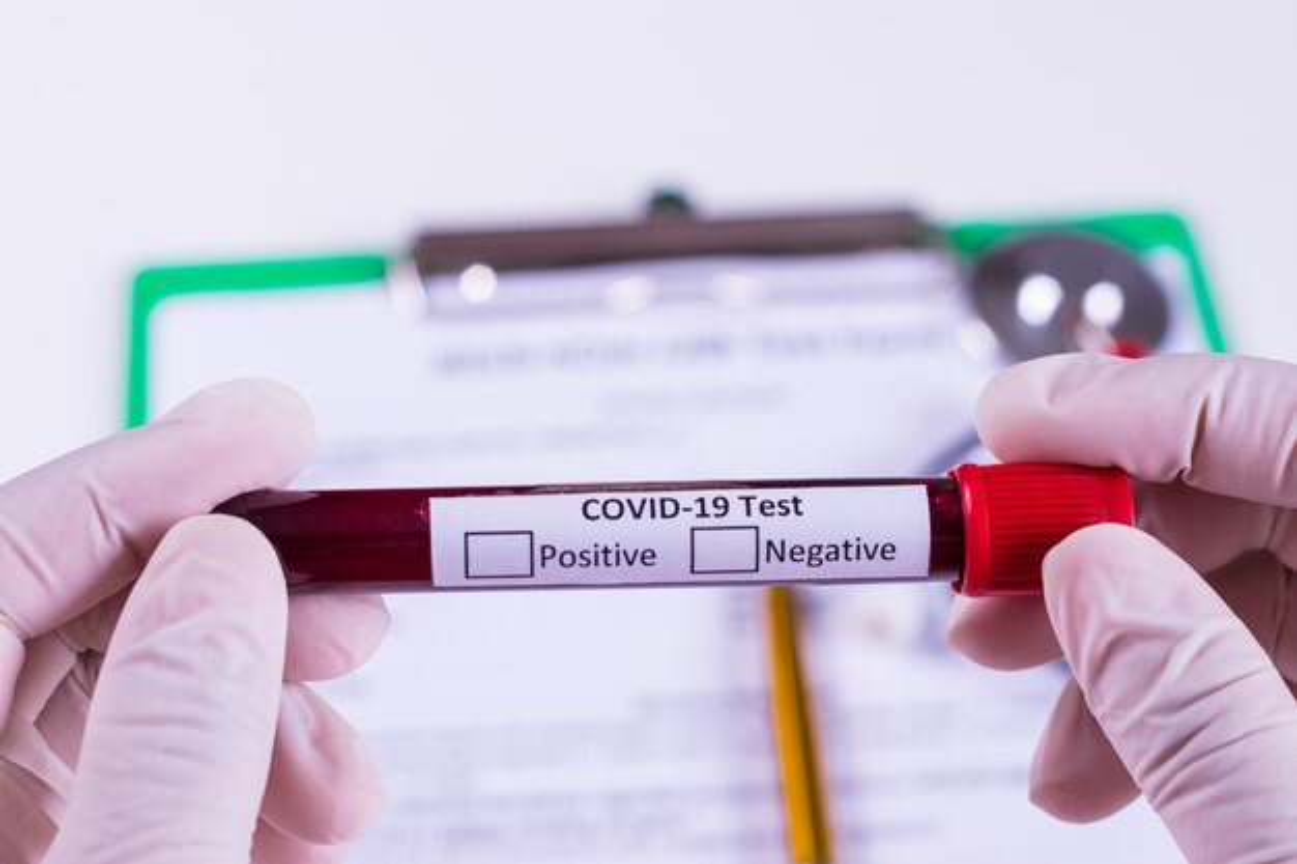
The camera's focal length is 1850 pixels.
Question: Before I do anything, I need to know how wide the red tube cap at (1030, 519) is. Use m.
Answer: 0.016 metres

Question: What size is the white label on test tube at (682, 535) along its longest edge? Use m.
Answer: 0.059 metres

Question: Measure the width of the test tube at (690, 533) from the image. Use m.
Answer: 0.012 metres

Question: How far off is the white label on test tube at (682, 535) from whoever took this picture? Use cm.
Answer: 22.2 centimetres

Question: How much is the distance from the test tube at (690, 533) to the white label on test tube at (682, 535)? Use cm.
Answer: 0.1 centimetres

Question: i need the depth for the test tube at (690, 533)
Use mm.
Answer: 222 millimetres

